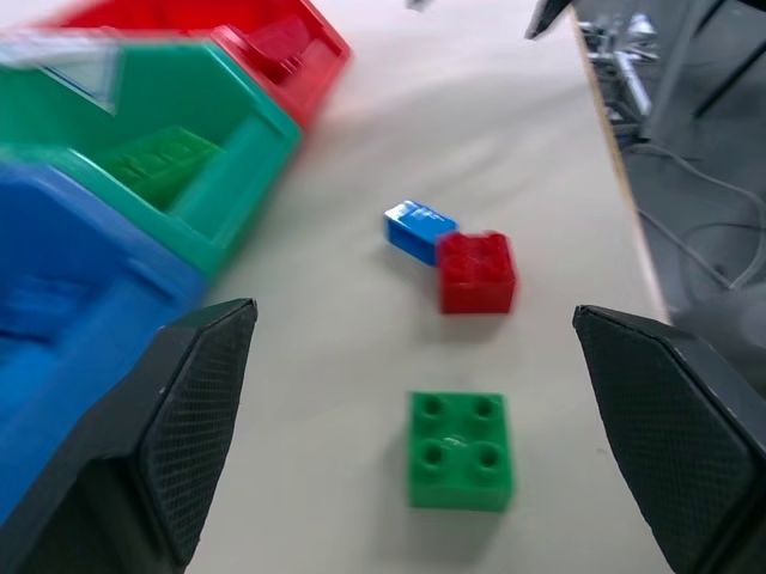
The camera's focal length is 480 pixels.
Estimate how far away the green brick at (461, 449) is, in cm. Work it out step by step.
True size ≈ 3.5 cm
Opposite edges: (460, 508), (462, 393)
Size in the image = sqrt((462 - 460)^2 + (508 - 393)^2) = 115 px
Depth = focal length * true size / size in the image = 480 * 3.5 / 115 = 14.6 cm
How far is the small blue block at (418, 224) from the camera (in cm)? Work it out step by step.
True size ≈ 2.5 cm
Opposite edges: (404, 251), (428, 208)
Size in the image = sqrt((428 - 404)^2 + (251 - 208)^2) = 49 px
Depth = focal length * true size / size in the image = 480 * 2.5 / 49 = 24.5 cm
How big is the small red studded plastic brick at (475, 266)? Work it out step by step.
True size ≈ 3.6 cm
Opposite edges: (475, 234), (477, 312)
Size in the image = sqrt((477 - 475)^2 + (312 - 234)^2) = 78 px
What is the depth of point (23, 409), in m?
0.132
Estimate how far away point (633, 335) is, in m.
0.082
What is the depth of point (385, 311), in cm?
21.6
